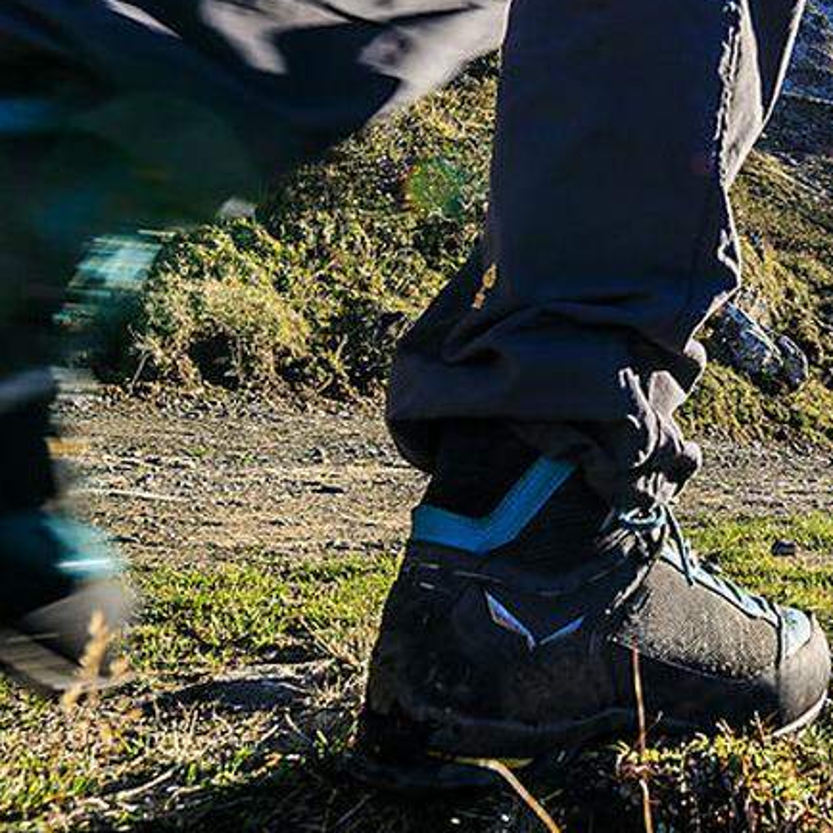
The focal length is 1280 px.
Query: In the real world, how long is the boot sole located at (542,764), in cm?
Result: I'd say 28.9cm.
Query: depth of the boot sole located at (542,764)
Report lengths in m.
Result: 0.798m or so.
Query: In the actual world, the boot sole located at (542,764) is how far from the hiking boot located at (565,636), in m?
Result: Best guess: 0.081m.
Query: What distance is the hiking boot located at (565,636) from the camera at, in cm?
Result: The camera is 80.6cm from the hiking boot located at (565,636).
